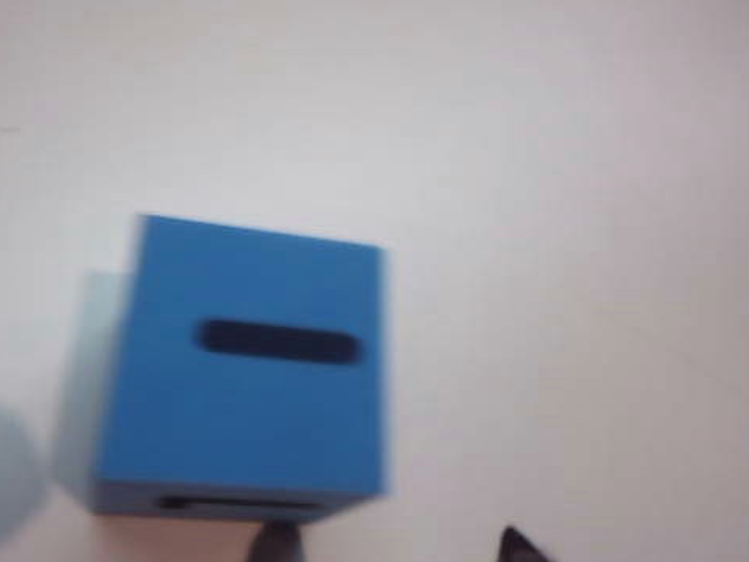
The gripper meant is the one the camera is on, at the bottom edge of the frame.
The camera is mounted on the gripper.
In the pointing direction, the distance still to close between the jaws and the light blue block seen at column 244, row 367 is 3.9 centimeters.
